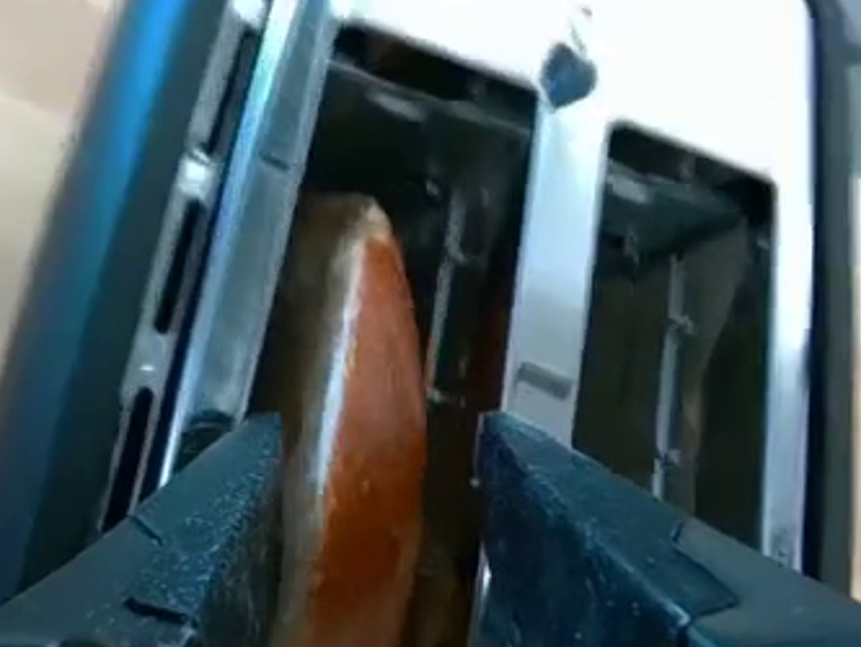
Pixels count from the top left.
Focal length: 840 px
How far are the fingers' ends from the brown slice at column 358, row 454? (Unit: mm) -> 6 mm
